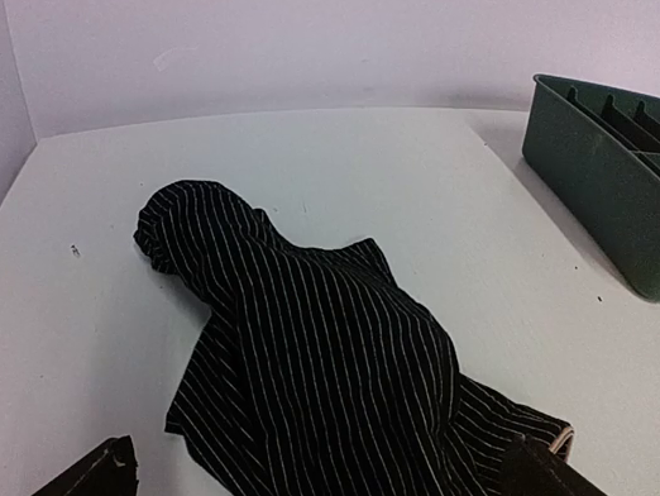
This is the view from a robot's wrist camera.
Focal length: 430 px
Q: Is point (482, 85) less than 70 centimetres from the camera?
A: yes
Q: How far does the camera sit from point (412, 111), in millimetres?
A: 467
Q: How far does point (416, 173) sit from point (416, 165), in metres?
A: 0.015
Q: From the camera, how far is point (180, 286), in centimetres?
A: 25.0
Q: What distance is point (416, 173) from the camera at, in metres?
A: 0.364
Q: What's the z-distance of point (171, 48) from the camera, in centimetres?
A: 38.4
